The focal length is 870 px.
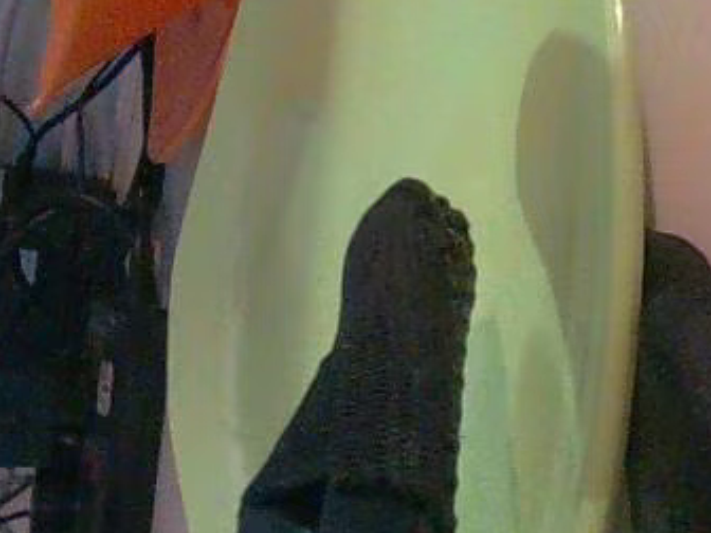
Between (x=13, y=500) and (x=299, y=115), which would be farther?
(x=13, y=500)

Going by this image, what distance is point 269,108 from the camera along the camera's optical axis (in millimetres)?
232

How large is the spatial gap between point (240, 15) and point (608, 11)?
16.9 cm

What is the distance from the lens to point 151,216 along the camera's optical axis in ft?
1.42

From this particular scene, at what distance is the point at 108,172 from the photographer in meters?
0.56

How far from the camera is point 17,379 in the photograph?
1.287 feet

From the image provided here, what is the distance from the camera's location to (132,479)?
40.6cm

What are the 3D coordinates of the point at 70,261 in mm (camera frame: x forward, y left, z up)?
(520, 165, 3)

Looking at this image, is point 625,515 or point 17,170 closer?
point 625,515

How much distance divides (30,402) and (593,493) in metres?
0.36

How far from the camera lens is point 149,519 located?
412 millimetres

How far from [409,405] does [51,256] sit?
491 millimetres

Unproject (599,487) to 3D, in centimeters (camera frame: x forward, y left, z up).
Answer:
(7.5, -2.2, -2.0)

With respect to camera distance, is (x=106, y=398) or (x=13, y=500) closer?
(x=106, y=398)

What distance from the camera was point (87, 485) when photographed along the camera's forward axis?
0.41 metres

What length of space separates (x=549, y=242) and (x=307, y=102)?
0.377 ft

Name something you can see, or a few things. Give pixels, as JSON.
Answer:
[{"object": "plate", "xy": [413, 41]}]

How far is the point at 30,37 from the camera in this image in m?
0.54
